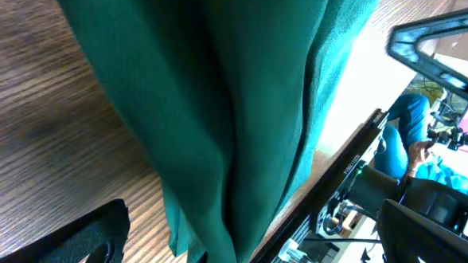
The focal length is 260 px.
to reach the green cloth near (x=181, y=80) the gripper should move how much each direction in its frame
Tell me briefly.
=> 0.028 m left, 0.042 m up and 0.027 m forward.
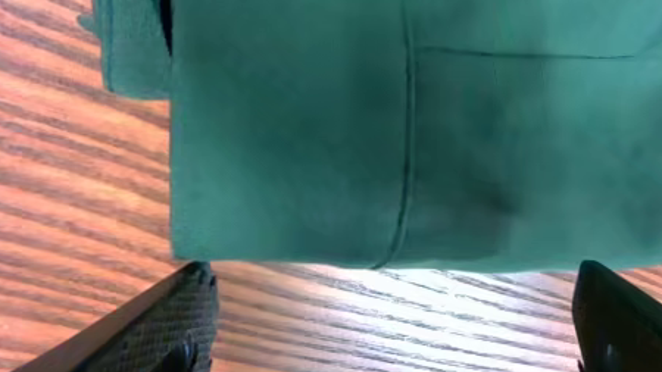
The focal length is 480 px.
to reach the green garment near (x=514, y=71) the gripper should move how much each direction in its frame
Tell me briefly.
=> 0.034 m right, 0.023 m up and 0.058 m forward.
